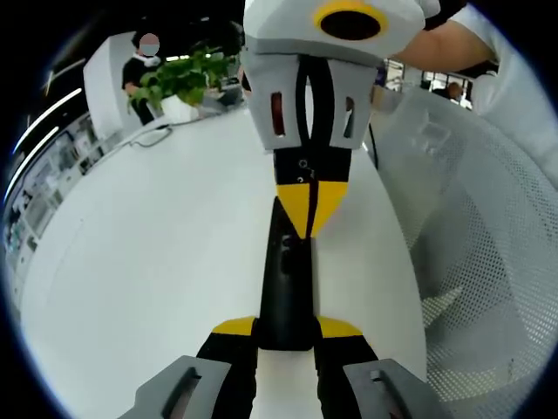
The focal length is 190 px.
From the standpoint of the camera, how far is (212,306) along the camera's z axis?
132mm

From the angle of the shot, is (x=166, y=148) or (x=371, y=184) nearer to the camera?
(x=371, y=184)

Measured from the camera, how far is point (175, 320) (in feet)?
0.40

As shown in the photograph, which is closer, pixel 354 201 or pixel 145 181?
pixel 354 201

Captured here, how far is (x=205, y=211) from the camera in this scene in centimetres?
20.6

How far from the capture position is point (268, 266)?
14.8 cm

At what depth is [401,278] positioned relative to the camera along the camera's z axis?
5.50 inches

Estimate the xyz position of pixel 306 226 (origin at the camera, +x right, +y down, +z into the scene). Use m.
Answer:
(0.014, 0.002, 0.138)

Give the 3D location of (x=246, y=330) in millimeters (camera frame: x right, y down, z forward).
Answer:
(-22, 56, 84)

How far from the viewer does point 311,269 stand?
0.473ft

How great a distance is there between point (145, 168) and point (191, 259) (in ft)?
1.04

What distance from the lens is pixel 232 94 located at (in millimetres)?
541

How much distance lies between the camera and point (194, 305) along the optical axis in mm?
131

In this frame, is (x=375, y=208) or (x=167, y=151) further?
(x=167, y=151)

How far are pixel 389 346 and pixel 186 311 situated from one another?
0.17m

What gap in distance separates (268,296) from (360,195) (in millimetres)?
159

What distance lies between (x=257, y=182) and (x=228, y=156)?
10.6 cm
